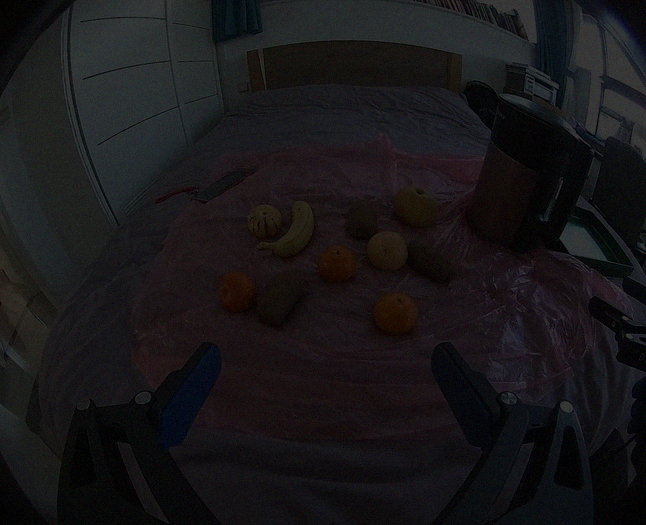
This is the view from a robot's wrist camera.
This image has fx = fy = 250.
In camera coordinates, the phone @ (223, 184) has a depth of 20.4 in.
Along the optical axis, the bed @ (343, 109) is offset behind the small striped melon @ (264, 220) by 26.4 in.
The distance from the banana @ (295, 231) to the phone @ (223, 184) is 12.0 in.
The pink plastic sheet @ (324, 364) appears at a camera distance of 8.2 in.
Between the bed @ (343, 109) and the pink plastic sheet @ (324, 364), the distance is 47.1 in.
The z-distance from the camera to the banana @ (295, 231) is 13.1 in.
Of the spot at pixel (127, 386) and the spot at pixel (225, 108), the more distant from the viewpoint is the spot at pixel (225, 108).
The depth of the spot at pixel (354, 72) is 51.1 in.
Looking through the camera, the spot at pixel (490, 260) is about 11.1 in away.
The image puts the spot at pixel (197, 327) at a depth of 9.5 in.
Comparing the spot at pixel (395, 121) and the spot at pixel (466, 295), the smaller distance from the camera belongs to the spot at pixel (466, 295).
